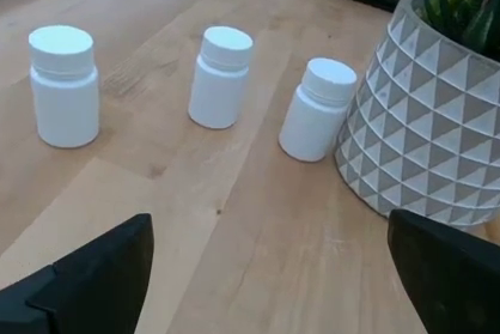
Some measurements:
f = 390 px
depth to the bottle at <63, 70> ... 0.223 meters
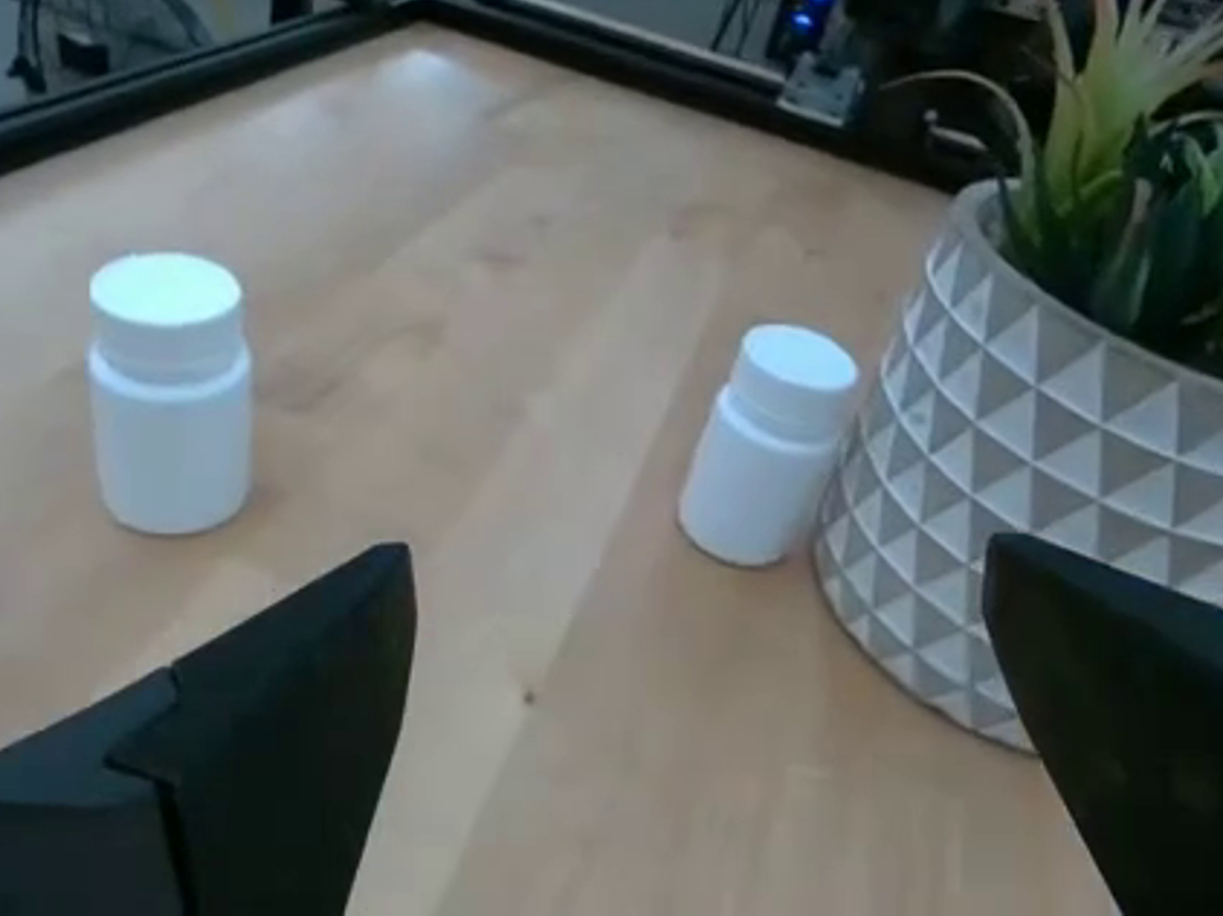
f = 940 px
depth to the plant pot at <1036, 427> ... 0.226 meters
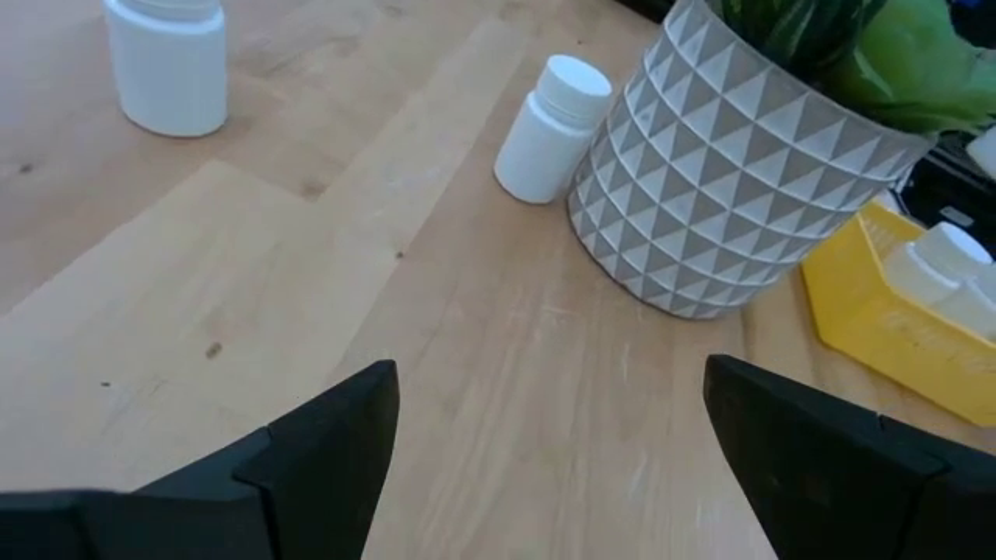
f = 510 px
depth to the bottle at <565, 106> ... 0.242 meters
